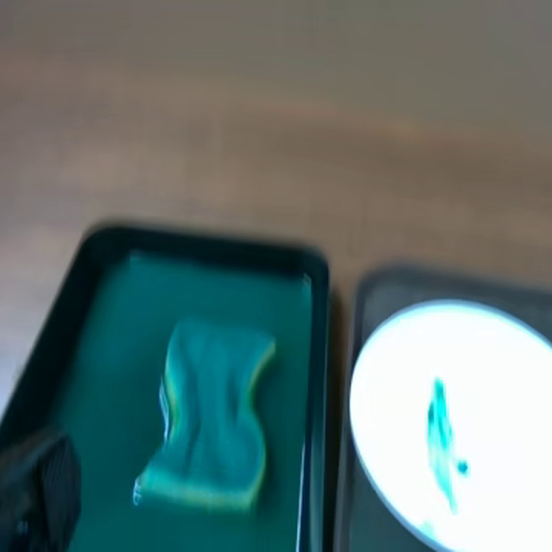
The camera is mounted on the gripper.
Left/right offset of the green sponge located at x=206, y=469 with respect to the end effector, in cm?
6.9 cm left

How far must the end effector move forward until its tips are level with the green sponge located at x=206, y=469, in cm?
about 13.7 cm

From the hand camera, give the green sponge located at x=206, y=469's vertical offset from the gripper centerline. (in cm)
15.4 cm down

